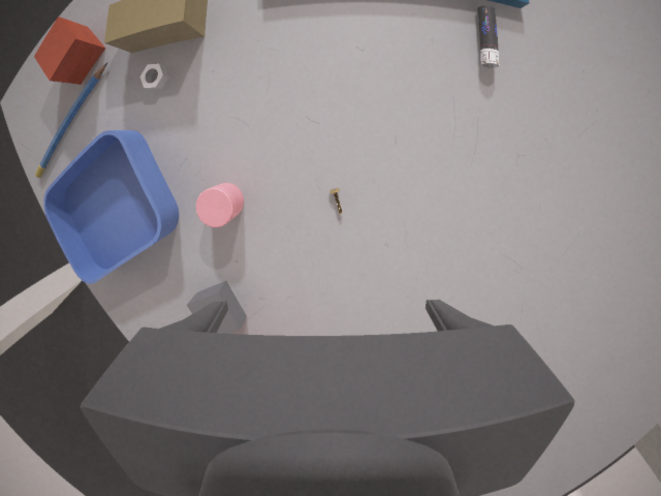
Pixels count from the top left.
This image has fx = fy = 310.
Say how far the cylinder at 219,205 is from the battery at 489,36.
233 mm
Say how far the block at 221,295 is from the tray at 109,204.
133 mm
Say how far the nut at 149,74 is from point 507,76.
284 mm
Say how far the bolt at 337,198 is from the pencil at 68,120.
258 mm
